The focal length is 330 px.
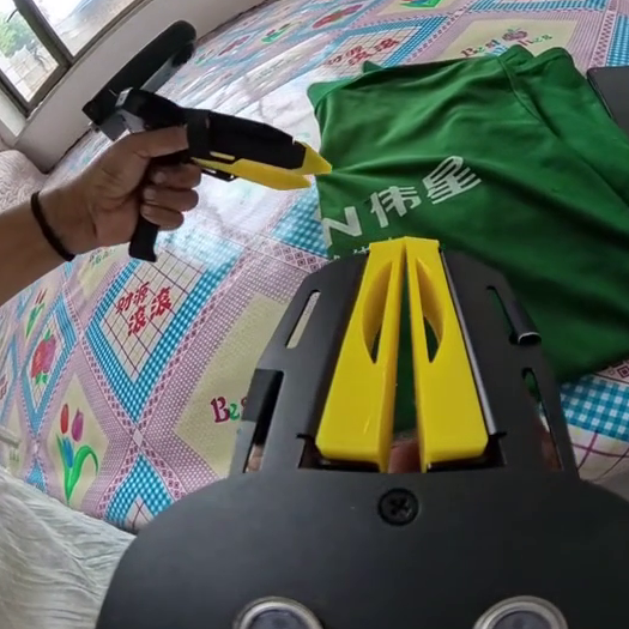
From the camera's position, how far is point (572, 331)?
0.650 feet

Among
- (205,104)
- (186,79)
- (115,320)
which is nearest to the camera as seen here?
(115,320)

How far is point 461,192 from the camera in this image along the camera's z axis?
0.859 feet

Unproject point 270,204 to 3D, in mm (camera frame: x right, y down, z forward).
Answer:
(-63, -141, 430)

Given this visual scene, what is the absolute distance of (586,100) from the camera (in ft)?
0.727

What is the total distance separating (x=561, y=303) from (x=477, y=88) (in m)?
0.262

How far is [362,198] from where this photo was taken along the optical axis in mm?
328

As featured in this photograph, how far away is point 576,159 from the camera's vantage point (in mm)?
200

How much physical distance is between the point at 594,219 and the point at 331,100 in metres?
0.370

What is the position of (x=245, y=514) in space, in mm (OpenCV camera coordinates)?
(-14, 34, 55)

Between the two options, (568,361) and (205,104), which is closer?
(568,361)

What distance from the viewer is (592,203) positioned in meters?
0.188

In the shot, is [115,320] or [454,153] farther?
[115,320]

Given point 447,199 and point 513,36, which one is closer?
point 447,199

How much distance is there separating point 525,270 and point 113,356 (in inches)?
21.86

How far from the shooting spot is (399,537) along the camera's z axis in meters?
0.047

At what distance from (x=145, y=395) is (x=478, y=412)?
0.443 metres

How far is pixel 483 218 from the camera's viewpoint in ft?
0.809

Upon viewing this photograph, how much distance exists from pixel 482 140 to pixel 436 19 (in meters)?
0.453

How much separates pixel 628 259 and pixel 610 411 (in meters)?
0.117

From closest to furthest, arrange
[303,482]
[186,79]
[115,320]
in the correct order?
[303,482] < [115,320] < [186,79]

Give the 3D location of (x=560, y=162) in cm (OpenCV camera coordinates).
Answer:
(20.5, -12.5, 21.1)

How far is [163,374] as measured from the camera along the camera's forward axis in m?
0.410
